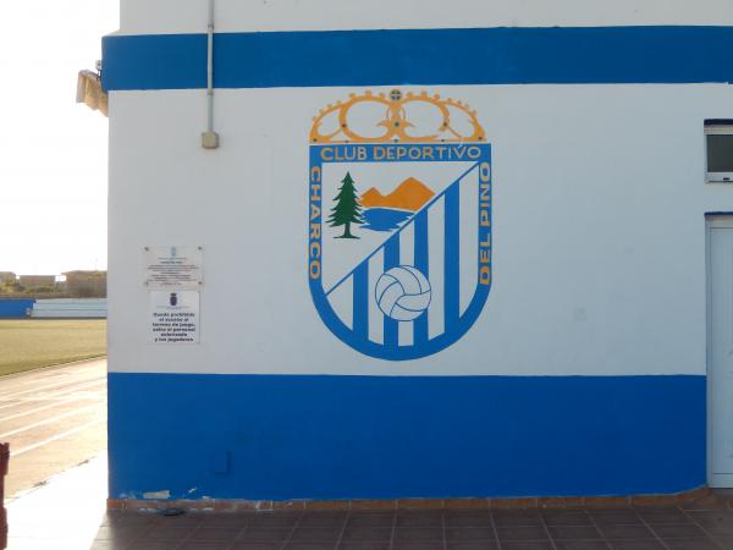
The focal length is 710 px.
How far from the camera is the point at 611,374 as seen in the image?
6.33 metres

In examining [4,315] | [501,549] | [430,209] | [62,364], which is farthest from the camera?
[4,315]

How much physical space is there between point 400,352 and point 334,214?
1374 millimetres

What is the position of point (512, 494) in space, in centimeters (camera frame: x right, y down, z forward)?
(130, 195, 633)

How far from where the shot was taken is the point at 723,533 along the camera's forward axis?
5629 mm

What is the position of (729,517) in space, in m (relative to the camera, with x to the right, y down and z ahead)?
(3.04, 2.03, 5.97)

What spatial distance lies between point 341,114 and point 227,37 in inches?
50.4

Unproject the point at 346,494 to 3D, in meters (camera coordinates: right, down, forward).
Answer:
(-0.18, 1.97, 6.39)

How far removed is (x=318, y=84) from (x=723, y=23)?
372 cm

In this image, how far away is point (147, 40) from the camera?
662 centimetres

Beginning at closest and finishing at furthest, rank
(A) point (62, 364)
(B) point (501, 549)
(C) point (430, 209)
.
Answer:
1. (B) point (501, 549)
2. (C) point (430, 209)
3. (A) point (62, 364)

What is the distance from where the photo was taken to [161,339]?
650 cm

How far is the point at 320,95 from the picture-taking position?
21.3 feet

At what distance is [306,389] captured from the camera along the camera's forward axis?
21.0 feet

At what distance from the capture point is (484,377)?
6332 mm

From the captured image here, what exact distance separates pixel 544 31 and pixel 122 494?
568cm

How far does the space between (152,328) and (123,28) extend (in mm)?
2796

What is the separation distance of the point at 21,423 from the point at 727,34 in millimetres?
11599

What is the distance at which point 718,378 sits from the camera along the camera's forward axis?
649 cm

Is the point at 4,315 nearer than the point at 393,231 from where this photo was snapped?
No

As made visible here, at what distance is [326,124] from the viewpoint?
21.2 feet

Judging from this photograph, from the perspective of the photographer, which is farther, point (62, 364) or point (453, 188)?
point (62, 364)

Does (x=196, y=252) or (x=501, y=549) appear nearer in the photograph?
(x=501, y=549)
